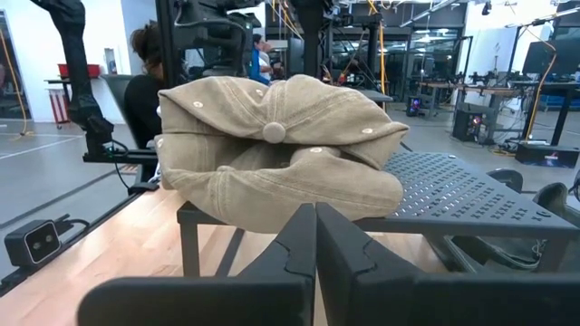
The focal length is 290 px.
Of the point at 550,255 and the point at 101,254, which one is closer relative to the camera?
the point at 550,255

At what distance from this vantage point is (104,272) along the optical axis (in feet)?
1.233

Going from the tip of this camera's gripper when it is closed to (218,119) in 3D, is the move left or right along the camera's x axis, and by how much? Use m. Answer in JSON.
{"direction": "left", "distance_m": 0.068}

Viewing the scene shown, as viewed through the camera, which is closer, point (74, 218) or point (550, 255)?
point (550, 255)

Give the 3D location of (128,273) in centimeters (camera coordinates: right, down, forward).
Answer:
(-20.8, 14.0, 37.3)

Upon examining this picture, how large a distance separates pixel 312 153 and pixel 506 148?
427.8cm

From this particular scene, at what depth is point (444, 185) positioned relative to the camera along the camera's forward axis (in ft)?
0.986

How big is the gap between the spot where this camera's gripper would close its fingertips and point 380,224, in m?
0.140

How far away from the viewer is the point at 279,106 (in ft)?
0.776

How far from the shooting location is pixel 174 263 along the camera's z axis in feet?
1.295

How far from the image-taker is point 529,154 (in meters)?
3.311

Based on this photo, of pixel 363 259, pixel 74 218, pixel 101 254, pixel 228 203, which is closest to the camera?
pixel 363 259

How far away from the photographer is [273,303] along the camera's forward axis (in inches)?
1.38

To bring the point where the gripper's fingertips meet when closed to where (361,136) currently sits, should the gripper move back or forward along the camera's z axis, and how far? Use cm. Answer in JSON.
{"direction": "forward", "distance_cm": 12.0}

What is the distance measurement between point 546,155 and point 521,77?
103.6cm

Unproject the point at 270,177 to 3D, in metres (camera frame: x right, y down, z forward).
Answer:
(-0.014, 0.010, 0.206)

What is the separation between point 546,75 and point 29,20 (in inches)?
257.84

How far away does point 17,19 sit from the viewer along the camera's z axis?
3.896m

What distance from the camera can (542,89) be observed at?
3437 mm

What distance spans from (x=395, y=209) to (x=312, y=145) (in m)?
0.089

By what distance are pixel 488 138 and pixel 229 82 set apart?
4.368 meters

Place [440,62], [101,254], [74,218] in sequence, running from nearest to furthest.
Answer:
1. [101,254]
2. [74,218]
3. [440,62]

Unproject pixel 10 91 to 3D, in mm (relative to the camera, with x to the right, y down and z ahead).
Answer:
(-4014, -1052, 4174)

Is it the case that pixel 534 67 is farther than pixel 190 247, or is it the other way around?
pixel 534 67

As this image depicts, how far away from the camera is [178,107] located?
0.243 metres

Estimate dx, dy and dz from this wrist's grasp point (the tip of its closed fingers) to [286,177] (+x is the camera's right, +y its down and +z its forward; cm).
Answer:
(-1.3, -1.0, 9.6)

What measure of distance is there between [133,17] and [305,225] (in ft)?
15.981
